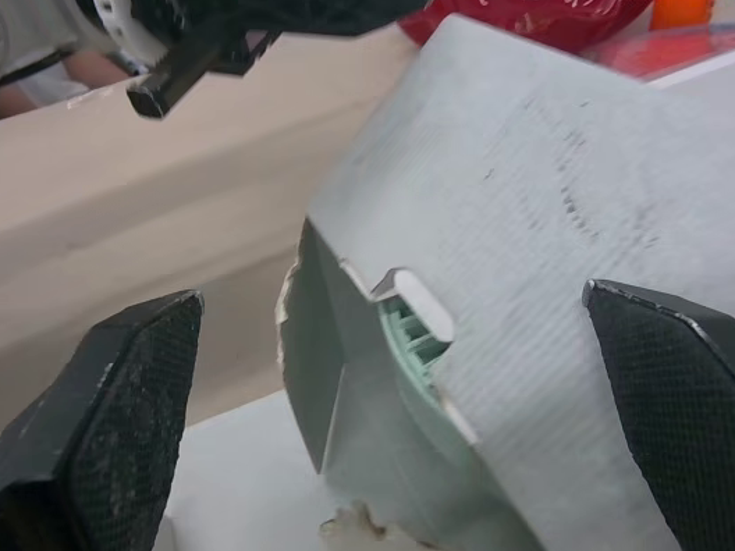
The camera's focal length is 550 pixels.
what is distance of the spot at (96, 2) to the camera
a) 412 mm b) 195 mm
b
Depth reading at the spot at (525, 320)?
a) 513 mm b) 104 mm c) 177 mm d) 302 mm
b
What's the camera depth reading for the spot at (653, 253)?
a) 172 mm b) 101 mm
b
quick q: the spot at (370, 153) under 300 mm from the cam?
a) No b) Yes
b
What's the distance to the pale green fan at (415, 331) from the camera position?
a) 116 mm b) 226 mm
a
Estimate how far from the lens the spot at (173, 532) is.
a) 284 mm b) 183 mm c) 118 mm d) 440 mm
b
Estimate the camera's range to the spot at (480, 196).
a) 123 mm b) 71 mm
a
For this image, determine the depth of the spot at (561, 137).
a) 12 mm b) 25 mm c) 118 mm d) 55 mm
c
